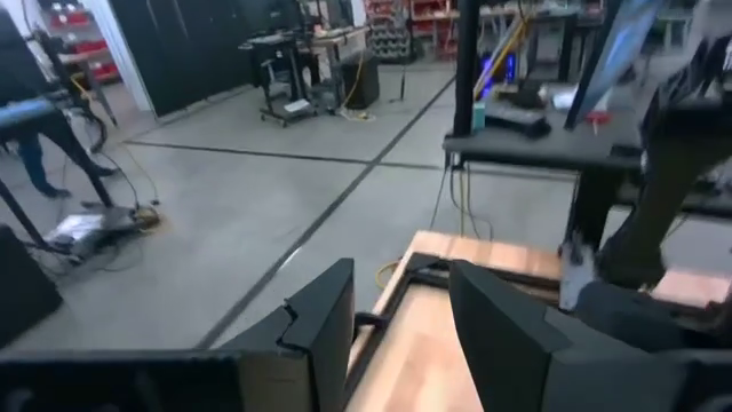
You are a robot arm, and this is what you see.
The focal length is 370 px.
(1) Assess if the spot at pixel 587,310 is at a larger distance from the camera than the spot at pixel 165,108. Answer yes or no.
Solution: no
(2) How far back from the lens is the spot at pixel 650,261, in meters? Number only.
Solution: 0.5
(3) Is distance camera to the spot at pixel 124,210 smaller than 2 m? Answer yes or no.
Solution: no
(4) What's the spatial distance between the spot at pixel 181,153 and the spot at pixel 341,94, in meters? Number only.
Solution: 2.1
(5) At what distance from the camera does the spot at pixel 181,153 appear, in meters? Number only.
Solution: 4.5
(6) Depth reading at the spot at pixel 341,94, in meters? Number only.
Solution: 4.9
